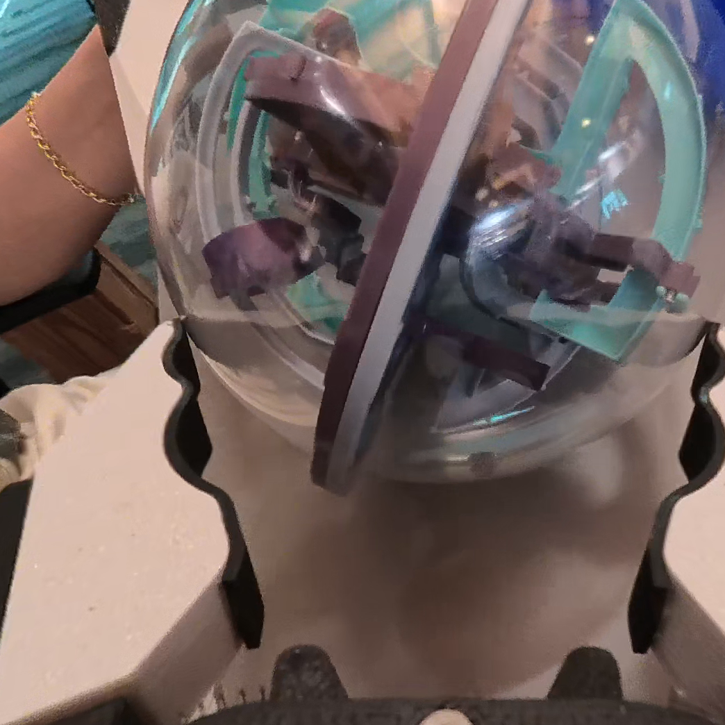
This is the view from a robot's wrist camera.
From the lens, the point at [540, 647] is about 16 cm away.
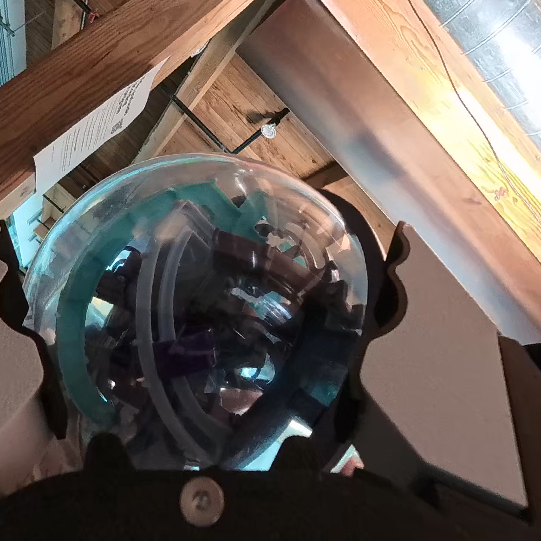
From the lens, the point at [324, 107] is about 150 cm away.
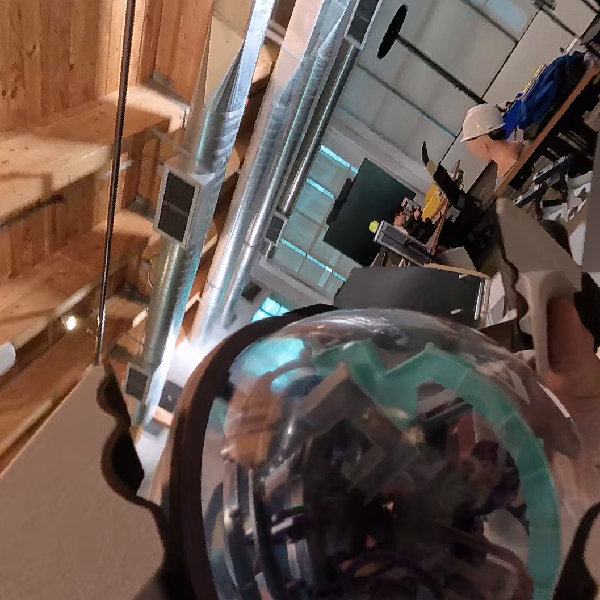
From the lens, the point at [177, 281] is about 502 cm away.
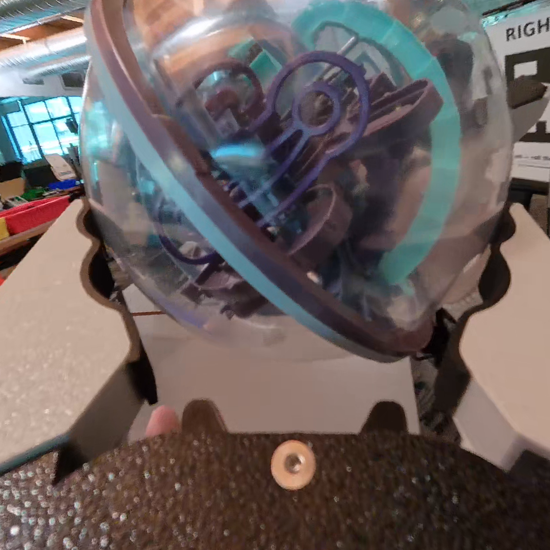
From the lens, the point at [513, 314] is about 8 cm away.
